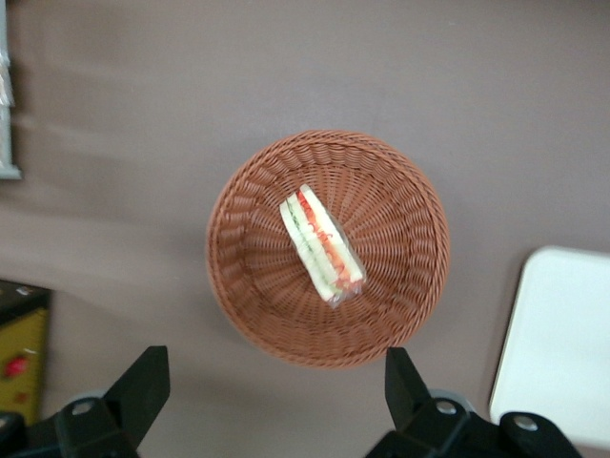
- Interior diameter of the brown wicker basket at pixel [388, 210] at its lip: 0.274 m
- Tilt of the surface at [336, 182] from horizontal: 9 degrees
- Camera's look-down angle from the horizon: 83 degrees
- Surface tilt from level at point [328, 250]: 44 degrees
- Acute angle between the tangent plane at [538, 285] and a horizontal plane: 3 degrees
